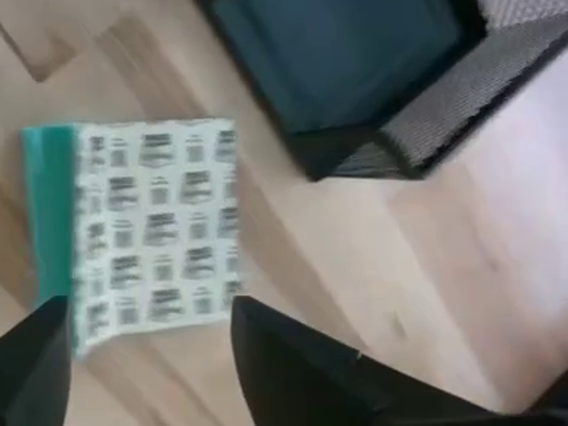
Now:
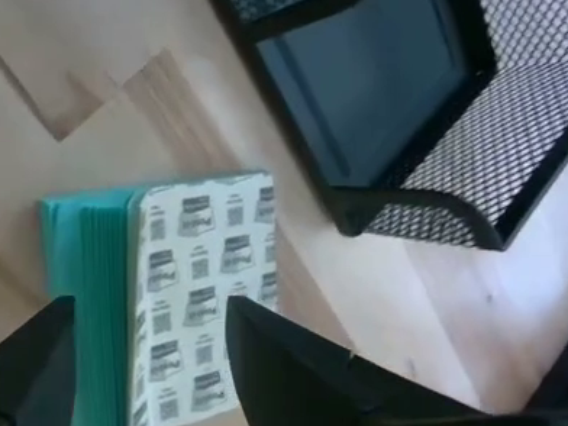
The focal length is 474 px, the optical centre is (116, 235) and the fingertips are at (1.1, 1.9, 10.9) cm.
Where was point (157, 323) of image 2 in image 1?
[118, 238]
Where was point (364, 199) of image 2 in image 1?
[334, 149]
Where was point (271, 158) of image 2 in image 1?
[238, 109]
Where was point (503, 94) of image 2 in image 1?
[495, 50]
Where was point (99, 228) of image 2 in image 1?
[67, 152]
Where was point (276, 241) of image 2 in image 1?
[237, 180]
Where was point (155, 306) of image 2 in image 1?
[117, 223]
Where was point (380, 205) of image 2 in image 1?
[349, 152]
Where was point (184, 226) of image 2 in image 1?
[145, 158]
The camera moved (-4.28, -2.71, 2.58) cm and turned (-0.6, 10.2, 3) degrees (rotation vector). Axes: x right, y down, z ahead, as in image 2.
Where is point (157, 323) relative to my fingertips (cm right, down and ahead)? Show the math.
Same point in image 1: (118, 238)
Lens distortion: small
With the camera's turn undone = (118, 238) rotated by (0.6, -10.2, -3) degrees = (33, 235)
Parallax in x = 33 - 157 = -124 px
Pixels from centre = 33 - 116 = -83 px
Depth = (focal length * move right - pixels from centre * move ahead) / parallax = (474 * (-4.28) - (-83) * 2.58) / (-124) = (-2028.72 - (-214.14)) / (-124) = -1814.58 / (-124) = 14.6 cm
Right of the camera = (x - centre x) * depth / focal length = (157 - 116) * 14.6 / 474 = 1.3 cm
Down from the camera = (y - centre y) * depth / focal length = (323 - 235) * 14.6 / 474 = 2.7 cm
Offset = (right, down, depth) - fingertips = (1.3, 2.7, 14.6) - (1.1, 1.9, 10.9) = (0.2, 0.8, 3.7) cm
If I closed now, would that point be between the fingertips? no
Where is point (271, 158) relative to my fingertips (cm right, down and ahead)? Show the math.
Same point in image 1: (238, 109)
Lens distortion: small
With the camera's turn undone = (238, 109) rotated by (0.6, -10.2, -3) degrees = (145, 103)
Parallax in x = 145 - 271 = -126 px
Pixels from centre = 145 - 116 = 29 px
Depth = (focal length * move right - pixels from centre * move ahead) / parallax = (474 * (-4.28) - 29 * 2.58) / (-126) = (-2028.72 - 74.82) / (-126) = -2103.54 / (-126) = 16.7 cm
Right of the camera = (x - centre x) * depth / focal length = (271 - 116) * 16.7 / 474 = 5.5 cm
Down from the camera = (y - centre y) * depth / focal length = (158 - 235) * 16.7 / 474 = -2.7 cm
Offset = (right, down, depth) - fingertips = (5.5, -2.7, 16.7) - (1.1, 1.9, 10.9) = (4.4, -4.6, 5.8) cm
If I closed now, would that point be between the fingertips? no
